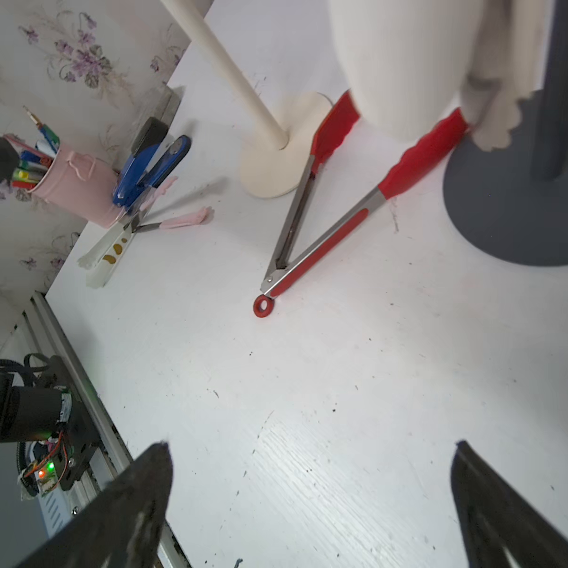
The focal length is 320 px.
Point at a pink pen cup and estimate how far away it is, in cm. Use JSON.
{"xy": [78, 182], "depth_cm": 49.0}
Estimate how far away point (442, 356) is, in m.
0.23
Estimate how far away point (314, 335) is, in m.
0.29
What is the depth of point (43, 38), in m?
0.53
